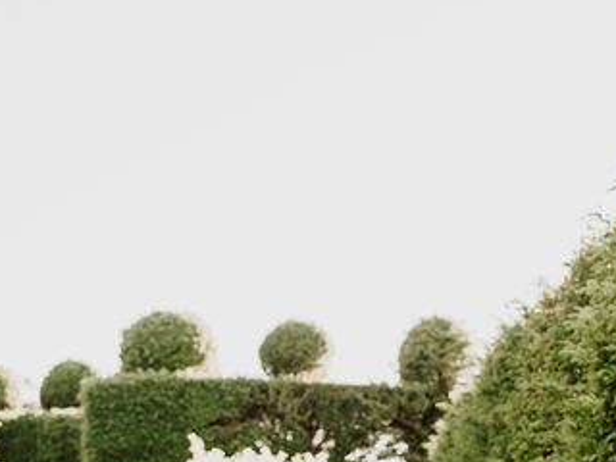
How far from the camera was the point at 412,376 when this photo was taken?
18042 millimetres

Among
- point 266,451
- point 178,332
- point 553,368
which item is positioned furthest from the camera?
point 178,332

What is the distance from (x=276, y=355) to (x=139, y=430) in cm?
287

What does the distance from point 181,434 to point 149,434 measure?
51 cm

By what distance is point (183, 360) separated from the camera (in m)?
19.0

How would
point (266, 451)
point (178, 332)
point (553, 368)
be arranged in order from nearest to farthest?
point (553, 368) → point (266, 451) → point (178, 332)

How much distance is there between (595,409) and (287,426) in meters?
11.5

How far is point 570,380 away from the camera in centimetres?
758

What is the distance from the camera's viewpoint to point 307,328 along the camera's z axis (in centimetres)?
1889

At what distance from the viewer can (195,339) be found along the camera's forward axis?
754 inches

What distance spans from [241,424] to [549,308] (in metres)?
9.54

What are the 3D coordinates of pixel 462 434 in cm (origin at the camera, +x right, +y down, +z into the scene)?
(168, 220, 1153)

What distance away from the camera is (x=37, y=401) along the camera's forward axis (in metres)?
23.8

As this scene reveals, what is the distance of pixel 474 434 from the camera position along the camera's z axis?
1100 centimetres

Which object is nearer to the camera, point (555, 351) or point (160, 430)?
point (555, 351)

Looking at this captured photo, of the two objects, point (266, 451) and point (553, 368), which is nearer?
point (553, 368)

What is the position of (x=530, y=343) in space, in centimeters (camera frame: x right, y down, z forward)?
(185, 94, 879)

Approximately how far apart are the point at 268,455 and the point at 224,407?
2.19m

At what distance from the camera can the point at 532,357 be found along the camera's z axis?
874 centimetres

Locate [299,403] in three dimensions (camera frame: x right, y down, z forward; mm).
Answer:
(-132, 2802, 17481)

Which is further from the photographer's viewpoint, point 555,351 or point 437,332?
point 437,332

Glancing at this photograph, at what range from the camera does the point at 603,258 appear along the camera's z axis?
22.8 feet

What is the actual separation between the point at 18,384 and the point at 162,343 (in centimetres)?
484
